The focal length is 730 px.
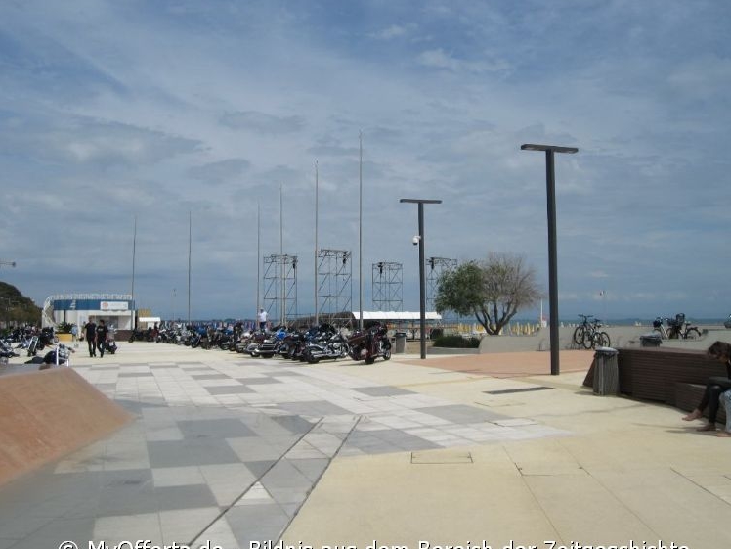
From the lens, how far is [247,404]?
42.2ft

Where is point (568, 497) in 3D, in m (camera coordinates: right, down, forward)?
(1.69, 1.86, 6.07)

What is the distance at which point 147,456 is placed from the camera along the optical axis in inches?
321

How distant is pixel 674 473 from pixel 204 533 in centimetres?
436

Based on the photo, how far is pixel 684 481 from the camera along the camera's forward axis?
6.51 meters

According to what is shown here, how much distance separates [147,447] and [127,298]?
7364 cm

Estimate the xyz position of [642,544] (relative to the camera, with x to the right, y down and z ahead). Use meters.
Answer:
(1.86, 1.82, 4.89)

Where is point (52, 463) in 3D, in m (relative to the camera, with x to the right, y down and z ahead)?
(-3.36, 2.02, 7.85)

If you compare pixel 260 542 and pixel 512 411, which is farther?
pixel 512 411

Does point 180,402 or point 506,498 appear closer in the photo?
point 506,498

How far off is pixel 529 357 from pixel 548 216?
648cm

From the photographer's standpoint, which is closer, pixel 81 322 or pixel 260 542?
pixel 260 542

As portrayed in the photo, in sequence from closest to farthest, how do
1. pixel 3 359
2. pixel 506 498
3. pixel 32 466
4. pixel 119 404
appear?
1. pixel 506 498
2. pixel 32 466
3. pixel 119 404
4. pixel 3 359

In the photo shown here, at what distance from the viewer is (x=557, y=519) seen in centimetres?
548

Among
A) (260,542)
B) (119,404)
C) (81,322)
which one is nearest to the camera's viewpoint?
(260,542)

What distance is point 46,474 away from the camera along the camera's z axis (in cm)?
734

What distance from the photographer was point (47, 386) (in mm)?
9436

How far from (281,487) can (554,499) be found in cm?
241

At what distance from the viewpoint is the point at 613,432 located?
917cm

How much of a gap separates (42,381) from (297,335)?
50.9 feet

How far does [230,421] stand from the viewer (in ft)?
35.4

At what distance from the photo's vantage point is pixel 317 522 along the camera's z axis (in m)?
5.57

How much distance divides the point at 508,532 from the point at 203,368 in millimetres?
17491
